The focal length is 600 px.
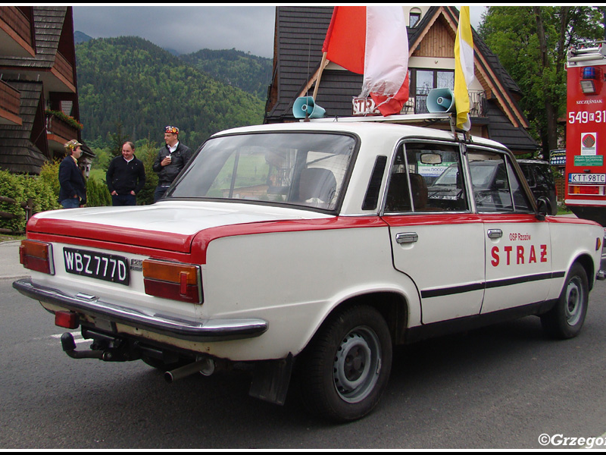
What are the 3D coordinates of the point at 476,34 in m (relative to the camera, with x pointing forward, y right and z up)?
(27.99, 8.12, 9.00)

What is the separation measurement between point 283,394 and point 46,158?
23.8m

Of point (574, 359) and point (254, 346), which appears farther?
point (574, 359)

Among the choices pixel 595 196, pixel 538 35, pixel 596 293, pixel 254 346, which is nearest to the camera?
pixel 254 346

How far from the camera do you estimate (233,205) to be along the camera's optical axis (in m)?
3.97

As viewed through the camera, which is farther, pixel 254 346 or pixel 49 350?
pixel 49 350

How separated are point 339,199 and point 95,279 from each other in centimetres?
149

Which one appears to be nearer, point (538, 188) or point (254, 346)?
point (254, 346)

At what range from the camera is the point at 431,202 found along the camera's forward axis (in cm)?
422

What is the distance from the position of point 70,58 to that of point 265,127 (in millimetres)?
30873

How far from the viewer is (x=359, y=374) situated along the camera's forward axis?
3.69 m

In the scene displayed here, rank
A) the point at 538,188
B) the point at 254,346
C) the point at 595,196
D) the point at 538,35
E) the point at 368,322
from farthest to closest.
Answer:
the point at 538,35 → the point at 595,196 → the point at 538,188 → the point at 368,322 → the point at 254,346

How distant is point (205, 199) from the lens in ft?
13.8

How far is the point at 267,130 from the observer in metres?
4.34

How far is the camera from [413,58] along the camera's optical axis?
25881 mm

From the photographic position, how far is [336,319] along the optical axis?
343 centimetres

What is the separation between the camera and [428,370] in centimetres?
473

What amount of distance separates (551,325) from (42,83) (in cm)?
2421

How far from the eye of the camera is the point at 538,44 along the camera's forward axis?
36.8 m

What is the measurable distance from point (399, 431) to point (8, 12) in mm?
21699

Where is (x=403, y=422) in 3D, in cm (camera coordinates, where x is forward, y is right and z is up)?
(368, 62, -119)

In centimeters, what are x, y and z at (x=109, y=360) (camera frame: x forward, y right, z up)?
(358, -115, -79)

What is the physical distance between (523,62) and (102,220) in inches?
1487
